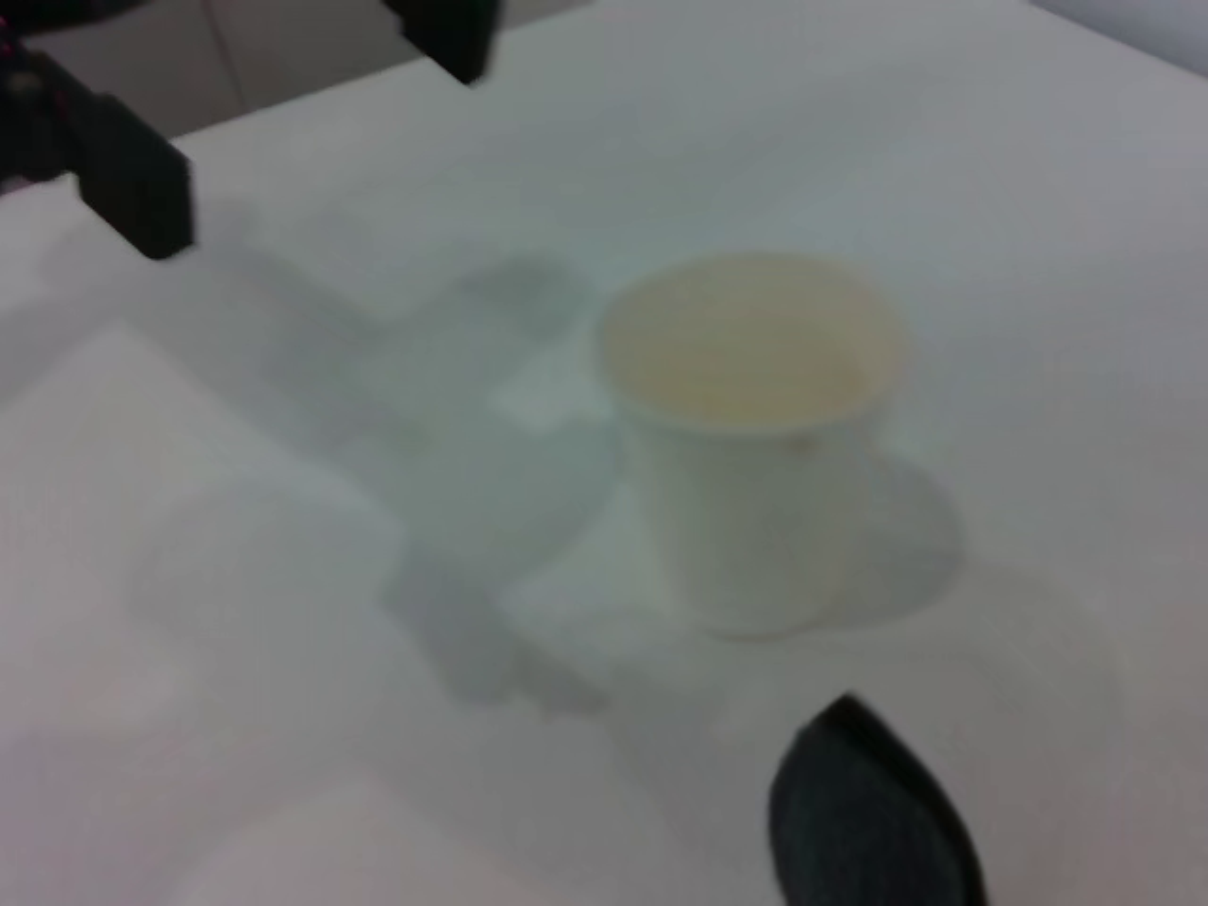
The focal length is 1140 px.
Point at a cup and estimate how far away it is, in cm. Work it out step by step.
Location: (752, 367)
Edges: (726, 255), (820, 613)
Size in pixels = √((820 - 726)² + (613 - 255)²) = 370 px
Real size ≈ 10.1 cm
Distance from the camera = focal length · real size / size in pixels = 1140 · 10.1 / 370 = 31.1 cm
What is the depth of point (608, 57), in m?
0.588
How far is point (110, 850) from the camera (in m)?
0.288
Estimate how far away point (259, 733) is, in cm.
30.8
